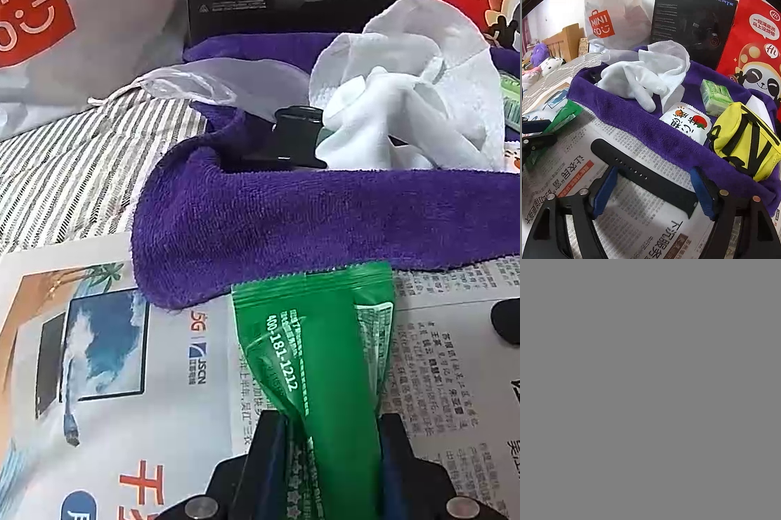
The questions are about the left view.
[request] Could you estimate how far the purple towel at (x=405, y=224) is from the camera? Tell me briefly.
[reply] The distance from the camera to the purple towel at (x=405, y=224) is 0.156 m.
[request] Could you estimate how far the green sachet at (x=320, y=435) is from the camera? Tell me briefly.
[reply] The distance from the camera to the green sachet at (x=320, y=435) is 0.108 m.
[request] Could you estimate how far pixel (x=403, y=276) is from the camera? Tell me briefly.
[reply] The distance from the camera to pixel (x=403, y=276) is 0.164 m.
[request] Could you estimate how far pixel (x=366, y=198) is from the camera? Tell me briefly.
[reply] The distance from the camera to pixel (x=366, y=198) is 0.152 m.
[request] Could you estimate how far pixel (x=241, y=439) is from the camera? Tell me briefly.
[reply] The distance from the camera to pixel (x=241, y=439) is 0.122 m.
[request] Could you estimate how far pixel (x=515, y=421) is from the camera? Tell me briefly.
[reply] The distance from the camera to pixel (x=515, y=421) is 0.115 m.
